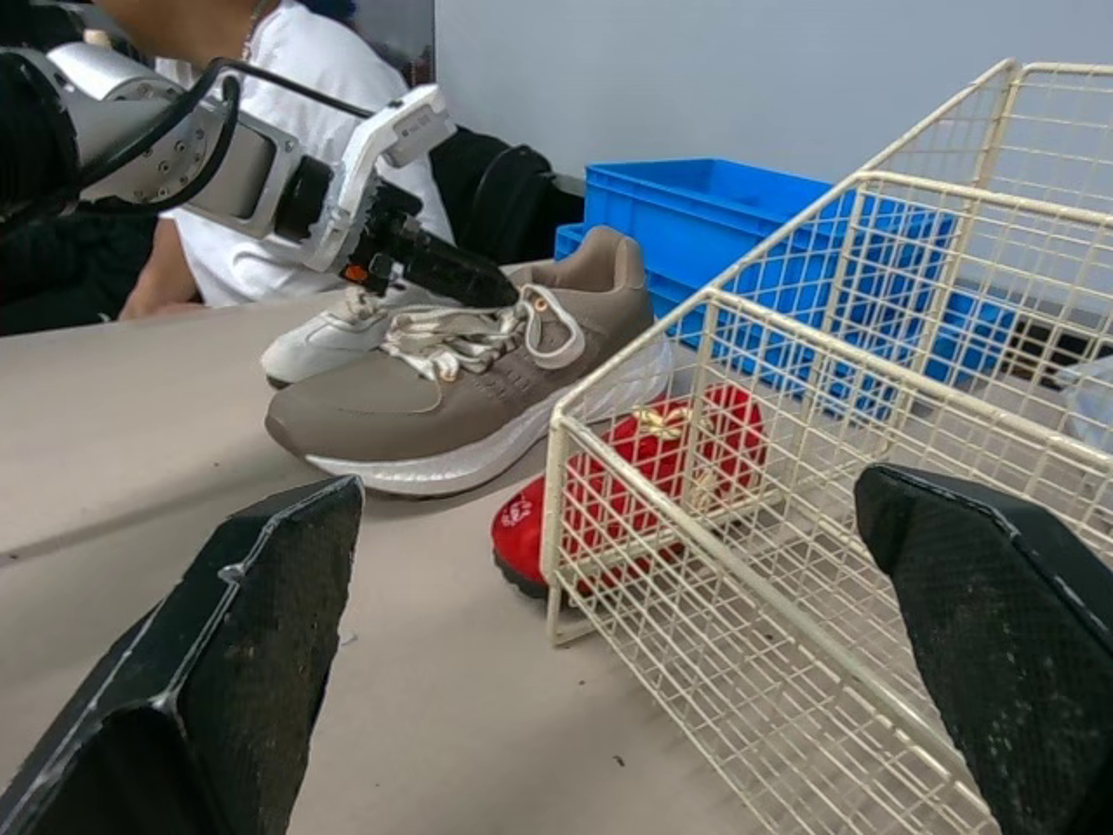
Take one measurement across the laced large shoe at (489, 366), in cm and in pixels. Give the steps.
Physical size ≈ 22.6 cm
Edge pixels: (330, 473), (641, 264)
Size in pixels = √((641 - 330)² + (473 - 264)²) = 375 px
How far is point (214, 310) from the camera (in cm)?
60.9
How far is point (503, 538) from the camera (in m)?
0.30
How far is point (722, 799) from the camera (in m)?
0.23
